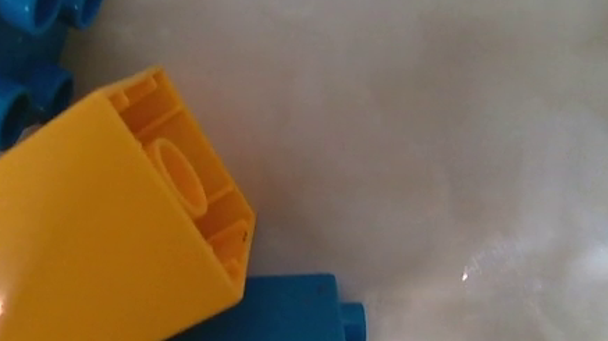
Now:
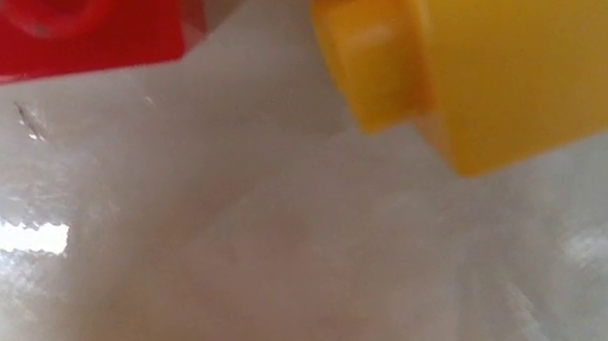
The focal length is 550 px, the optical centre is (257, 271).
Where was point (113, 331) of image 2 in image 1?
out of view
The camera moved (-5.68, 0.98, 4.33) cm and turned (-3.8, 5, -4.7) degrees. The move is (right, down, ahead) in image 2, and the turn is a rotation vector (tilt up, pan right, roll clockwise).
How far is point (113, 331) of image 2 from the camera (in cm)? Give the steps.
Same point in image 1: out of view, so can't triangulate
Depth ≈ 8.0 cm
